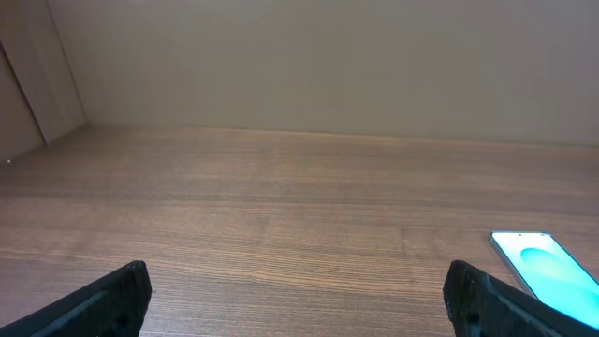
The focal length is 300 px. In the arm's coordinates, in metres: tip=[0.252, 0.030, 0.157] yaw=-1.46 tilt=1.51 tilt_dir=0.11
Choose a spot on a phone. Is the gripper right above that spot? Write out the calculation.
Phone: at (549, 274)
Spot straight below the gripper: below the image
Error right in the image ≈ 0.254 m
Error up in the image ≈ 0.145 m
Image right, in the arm's axes = (cos(yaw), sin(yaw)) = (cos(-1.46), sin(-1.46)) = (0.111, -0.994)
Image up, in the arm's axes = (-sin(yaw), cos(yaw)) = (0.994, 0.111)
Move = error right × image right + error up × image up = 0.254 × (0.111, -0.994) + 0.145 × (0.994, 0.111) = (0.172, -0.236) m
Target = tip + move = (0.252, 0.030) + (0.172, -0.236) = (0.424, -0.206) m
Length of the move = √(0.172² + (-0.236)²) = 0.292 m
Lined up (within 0.02 m)? 0.292 ≥ 0.02, so no
